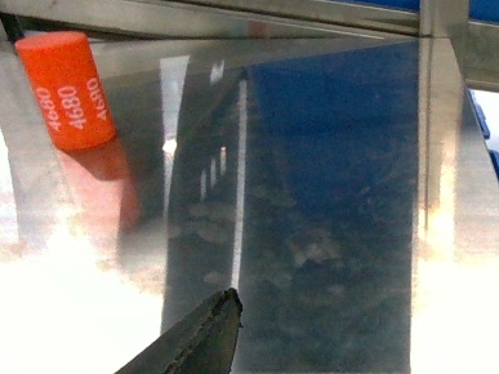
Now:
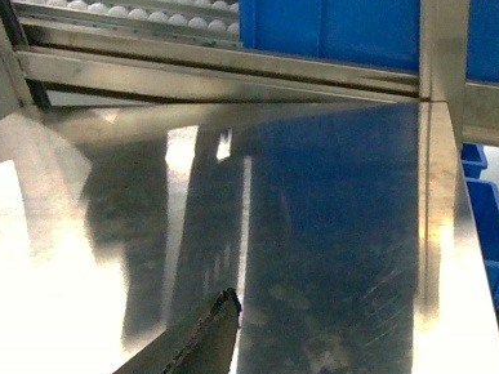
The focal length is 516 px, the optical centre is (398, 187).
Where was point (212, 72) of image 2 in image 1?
[199, 7]
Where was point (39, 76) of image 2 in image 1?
[13, 9]
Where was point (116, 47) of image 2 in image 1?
out of view
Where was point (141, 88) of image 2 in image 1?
[123, 23]
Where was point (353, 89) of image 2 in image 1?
[350, 27]
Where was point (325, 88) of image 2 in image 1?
[320, 25]
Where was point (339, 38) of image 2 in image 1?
out of view
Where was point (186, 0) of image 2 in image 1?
out of view
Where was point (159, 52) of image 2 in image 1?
out of view
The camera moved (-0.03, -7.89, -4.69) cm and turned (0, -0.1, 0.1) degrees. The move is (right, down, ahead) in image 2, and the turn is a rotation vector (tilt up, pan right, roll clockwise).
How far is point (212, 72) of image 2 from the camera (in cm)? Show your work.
Match in image 1: (199, 7)
Lens distortion: small
Corrected for the turn = (199, 7) rotated by (0, 0.1, -0.1) degrees = (200, 7)
Shift in y = 7 − 72 = -65 px
Pixels from centre = 7 − 187 = -180 px
Depth = (focal length × move down − pixels from centre × move ahead) ÷ shift = (516 × (-7.89) − (-180) × (-4.69)) ÷ (-65) = (-4071.24 − 844.2) ÷ (-65) = -4915.44 ÷ (-65) = 75.6 cm
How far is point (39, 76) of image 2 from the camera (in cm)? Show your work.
Match in image 1: (13, 9)
Lens distortion: small
Corrected for the turn = (13, 9) rotated by (0, 0.1, -0.1) degrees = (14, 10)
Shift in y = 10 − 76 = -66 px
Pixels from centre = 10 − 187 = -177 px
Depth = (focal length × move down − pixels from centre × move ahead) ÷ shift = (516 × (-7.89) − (-177) × (-4.69)) ÷ (-66) = (-4071.24 − 830.13) ÷ (-66) = -4901.37 ÷ (-66) = 74.3 cm
